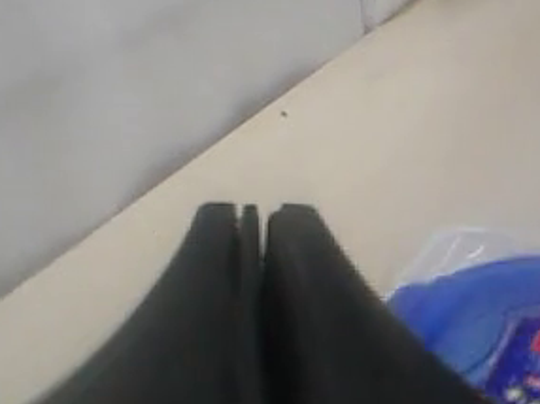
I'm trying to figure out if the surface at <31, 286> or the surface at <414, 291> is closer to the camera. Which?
The surface at <414, 291>
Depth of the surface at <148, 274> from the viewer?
0.545 m
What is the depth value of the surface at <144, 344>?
0.086 m
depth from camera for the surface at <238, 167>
0.650 m
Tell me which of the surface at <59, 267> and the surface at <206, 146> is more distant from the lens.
The surface at <206, 146>
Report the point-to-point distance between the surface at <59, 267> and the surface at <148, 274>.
0.056 m
